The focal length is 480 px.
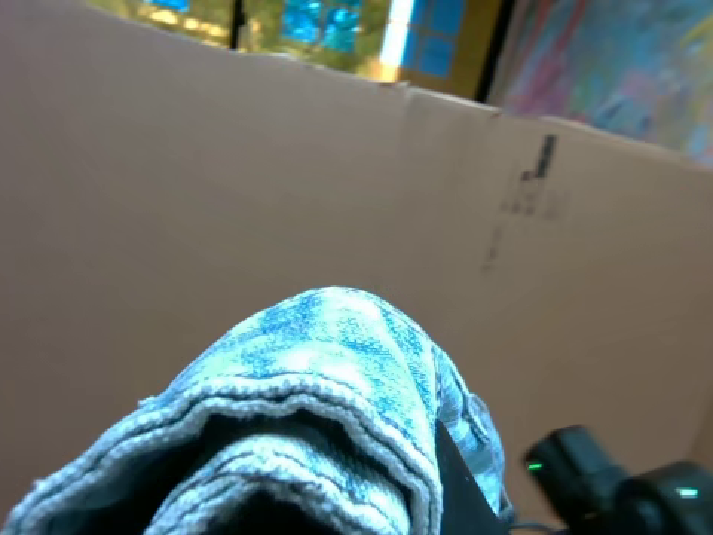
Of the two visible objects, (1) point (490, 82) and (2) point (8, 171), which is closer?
(2) point (8, 171)

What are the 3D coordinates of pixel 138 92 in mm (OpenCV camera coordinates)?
(-241, -195, 558)

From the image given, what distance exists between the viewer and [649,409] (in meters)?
0.931

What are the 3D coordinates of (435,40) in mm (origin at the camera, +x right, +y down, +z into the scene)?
(357, -1011, 2125)

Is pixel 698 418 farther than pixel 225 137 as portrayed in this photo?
Yes

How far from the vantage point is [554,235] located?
2.438 feet

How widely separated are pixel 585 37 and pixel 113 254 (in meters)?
1.568

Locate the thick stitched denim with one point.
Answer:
(321,416)

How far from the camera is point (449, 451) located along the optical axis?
7.5 cm

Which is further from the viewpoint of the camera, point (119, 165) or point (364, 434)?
point (119, 165)

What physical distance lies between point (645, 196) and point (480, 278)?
1.023 feet

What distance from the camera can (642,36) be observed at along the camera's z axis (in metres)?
1.279

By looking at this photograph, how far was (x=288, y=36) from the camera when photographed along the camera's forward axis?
2042 mm

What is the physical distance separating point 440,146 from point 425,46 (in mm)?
1697

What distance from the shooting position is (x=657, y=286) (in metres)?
0.826

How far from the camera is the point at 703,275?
33.21 inches

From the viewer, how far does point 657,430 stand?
0.957 m

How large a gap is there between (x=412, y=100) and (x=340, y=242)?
21.2cm
